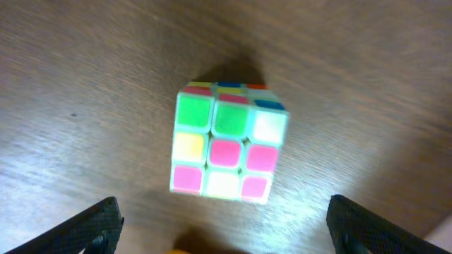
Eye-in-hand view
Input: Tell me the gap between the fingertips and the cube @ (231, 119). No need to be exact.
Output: 4 centimeters
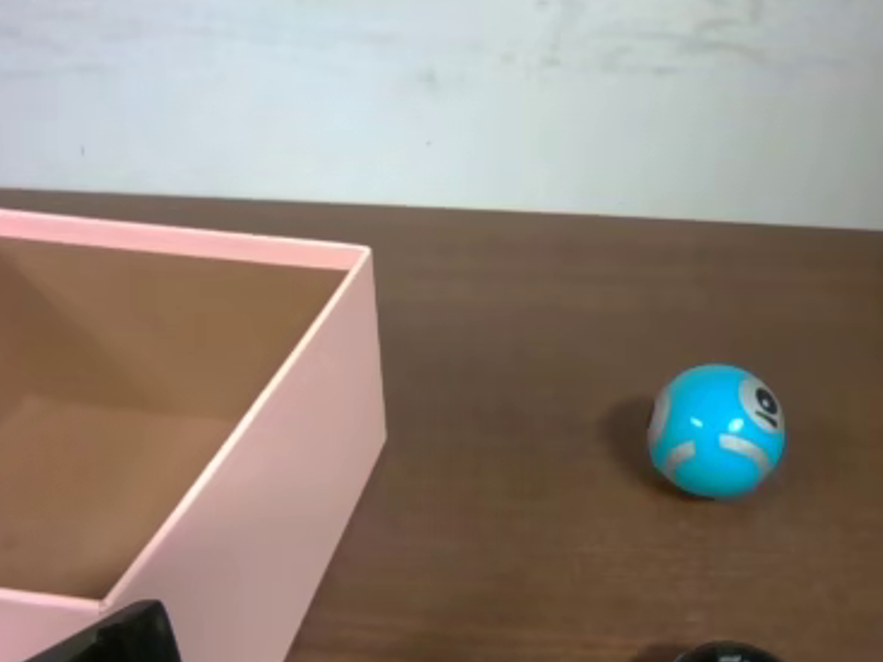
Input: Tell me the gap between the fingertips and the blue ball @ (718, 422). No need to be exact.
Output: 24 centimeters
